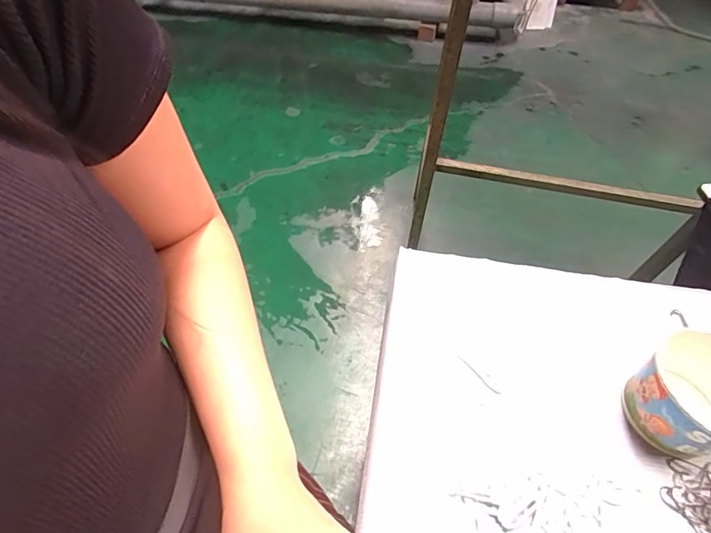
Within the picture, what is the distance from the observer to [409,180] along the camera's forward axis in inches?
71.19

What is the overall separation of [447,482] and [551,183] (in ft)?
3.82

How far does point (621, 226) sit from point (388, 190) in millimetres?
819

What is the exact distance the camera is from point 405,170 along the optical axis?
1836 mm

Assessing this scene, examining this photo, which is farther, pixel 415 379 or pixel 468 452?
pixel 415 379

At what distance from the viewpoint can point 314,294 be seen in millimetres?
1447

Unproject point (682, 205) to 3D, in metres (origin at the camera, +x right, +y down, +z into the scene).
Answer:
(0.968, -0.182, 1.328)

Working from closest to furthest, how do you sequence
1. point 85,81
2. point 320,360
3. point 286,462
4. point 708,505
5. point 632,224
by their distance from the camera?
point 85,81, point 286,462, point 708,505, point 320,360, point 632,224

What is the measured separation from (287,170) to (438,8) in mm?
1377

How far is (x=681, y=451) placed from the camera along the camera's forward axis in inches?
15.59

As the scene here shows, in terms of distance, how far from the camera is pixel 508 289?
1.648 ft

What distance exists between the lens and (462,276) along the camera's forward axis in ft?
1.68

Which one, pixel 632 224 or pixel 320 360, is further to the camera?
pixel 632 224

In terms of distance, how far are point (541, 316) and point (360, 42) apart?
8.341 ft

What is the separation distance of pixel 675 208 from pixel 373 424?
1362 mm

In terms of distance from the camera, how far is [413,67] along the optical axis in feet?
8.39

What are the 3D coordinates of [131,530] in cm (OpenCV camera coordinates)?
(-10.5, 12.4, 22.1)

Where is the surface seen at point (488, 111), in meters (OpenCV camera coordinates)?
(0.674, -0.791, 2.251)

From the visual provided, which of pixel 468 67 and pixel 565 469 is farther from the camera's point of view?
pixel 468 67

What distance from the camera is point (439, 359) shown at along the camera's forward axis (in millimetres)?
447

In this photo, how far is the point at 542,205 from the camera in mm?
1579

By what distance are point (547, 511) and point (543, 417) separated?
0.08m

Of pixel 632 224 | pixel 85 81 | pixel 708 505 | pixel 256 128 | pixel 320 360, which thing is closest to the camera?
pixel 85 81
